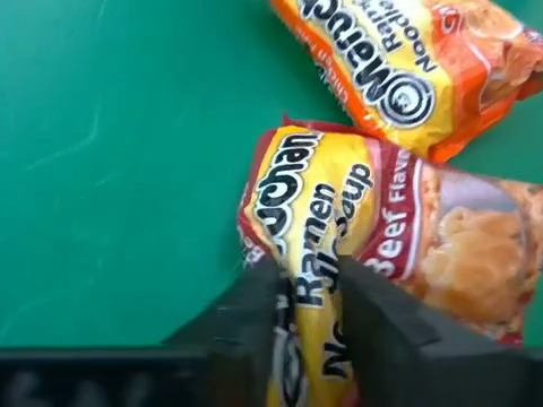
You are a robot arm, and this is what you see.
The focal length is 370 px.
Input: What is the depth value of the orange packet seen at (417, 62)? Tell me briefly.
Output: 15.2cm or so.
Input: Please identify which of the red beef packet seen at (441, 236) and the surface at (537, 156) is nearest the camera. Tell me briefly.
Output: Going with the red beef packet seen at (441, 236).
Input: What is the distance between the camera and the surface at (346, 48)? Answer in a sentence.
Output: Its depth is about 15.5cm.
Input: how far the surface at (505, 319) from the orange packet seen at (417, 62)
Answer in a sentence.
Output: It's about 10.3cm.
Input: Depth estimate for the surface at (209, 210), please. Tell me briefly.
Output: Somewhere near 14.7cm.
